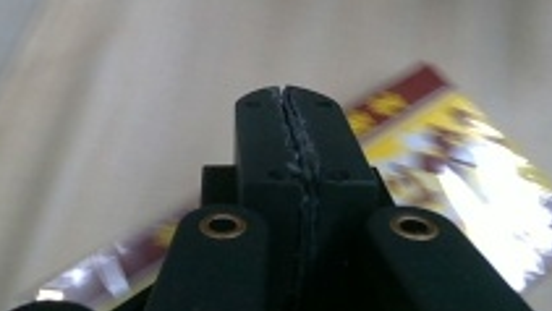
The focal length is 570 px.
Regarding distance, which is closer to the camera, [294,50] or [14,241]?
[14,241]

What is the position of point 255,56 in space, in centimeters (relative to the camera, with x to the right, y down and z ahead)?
(-0.7, -3.3, 18.8)

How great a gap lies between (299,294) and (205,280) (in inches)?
0.91

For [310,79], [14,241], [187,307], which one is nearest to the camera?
[187,307]

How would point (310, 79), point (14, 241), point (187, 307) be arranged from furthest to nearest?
1. point (310, 79)
2. point (14, 241)
3. point (187, 307)

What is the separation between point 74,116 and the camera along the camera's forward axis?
0.174 meters

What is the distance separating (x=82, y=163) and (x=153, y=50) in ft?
0.149

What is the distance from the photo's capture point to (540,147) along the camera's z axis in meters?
0.179

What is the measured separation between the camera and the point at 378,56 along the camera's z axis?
191mm

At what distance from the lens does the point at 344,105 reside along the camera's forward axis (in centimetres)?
18.2

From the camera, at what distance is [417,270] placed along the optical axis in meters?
0.066

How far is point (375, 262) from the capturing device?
0.234ft

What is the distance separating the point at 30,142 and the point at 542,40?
173mm

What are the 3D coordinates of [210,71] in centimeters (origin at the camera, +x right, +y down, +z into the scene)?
(-2.2, -2.8, 18.5)

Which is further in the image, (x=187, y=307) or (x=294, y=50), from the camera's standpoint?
(x=294, y=50)

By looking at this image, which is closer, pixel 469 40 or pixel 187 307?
pixel 187 307

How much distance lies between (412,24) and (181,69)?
3.20 inches

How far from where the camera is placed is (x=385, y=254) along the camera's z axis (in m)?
0.069

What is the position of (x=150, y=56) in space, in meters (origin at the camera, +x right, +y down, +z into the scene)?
(-0.042, -0.033, 0.186)

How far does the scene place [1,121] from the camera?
0.563 feet

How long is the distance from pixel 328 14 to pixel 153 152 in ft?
0.259

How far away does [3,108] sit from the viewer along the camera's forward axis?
0.569ft
